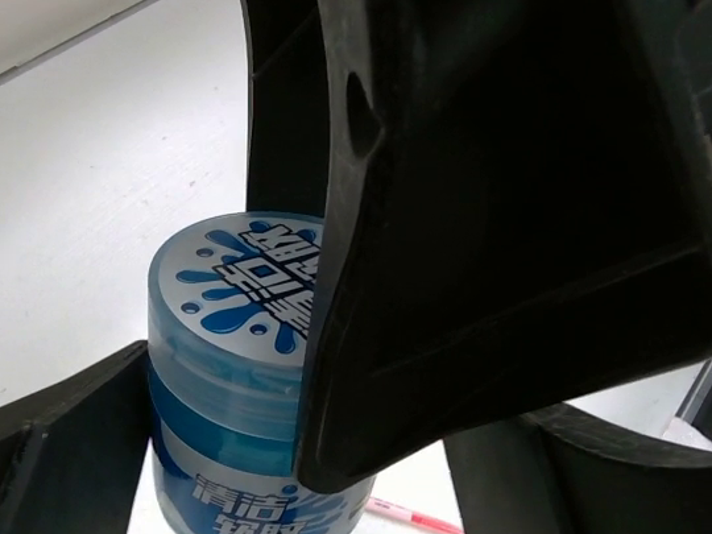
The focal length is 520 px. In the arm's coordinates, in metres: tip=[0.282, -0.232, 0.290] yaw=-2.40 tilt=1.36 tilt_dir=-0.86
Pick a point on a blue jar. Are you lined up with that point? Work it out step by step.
Blue jar: pixel (234, 277)
Spot straight below the gripper: (294, 351)
Offset right in the image ≈ -0.016 m
Offset up in the image ≈ 0.000 m
Image right, in the arm's axes = (cos(yaw), sin(yaw)) = (cos(-2.40), sin(-2.40)) = (-0.737, -0.675)
Image up, in the arm's axes = (-sin(yaw), cos(yaw)) = (0.675, -0.737)
Move = offset right × image right + offset up × image up = -0.016 × (-0.737, -0.675) + 0.000 × (0.675, -0.737) = (0.012, 0.011) m
Goal = tip + move = (0.282, -0.232) + (0.012, 0.011) = (0.294, -0.221) m
Distance to move = √(0.012² + 0.011²) = 0.016 m
Lined up (within 0.02 m)? 0.016 < 0.02, so yes
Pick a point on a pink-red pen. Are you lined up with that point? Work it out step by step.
Pink-red pen: pixel (406, 512)
Spot straight below the gripper: (294, 351)
Offset right in the image ≈ 0.102 m
Offset up in the image ≈ -0.025 m
Image right, in the arm's axes = (cos(yaw), sin(yaw)) = (cos(-2.40), sin(-2.40)) = (-0.737, -0.675)
Image up, in the arm's axes = (-sin(yaw), cos(yaw)) = (0.675, -0.737)
Move = offset right × image right + offset up × image up = 0.102 × (-0.737, -0.675) + (-0.025) × (0.675, -0.737) = (-0.092, -0.050) m
Goal = tip + move = (0.282, -0.232) + (-0.092, -0.050) = (0.190, -0.282) m
Distance to move = √((-0.092)² + (-0.050)²) = 0.105 m
Lined up (within 0.02 m)? 0.105 ≥ 0.02, so no
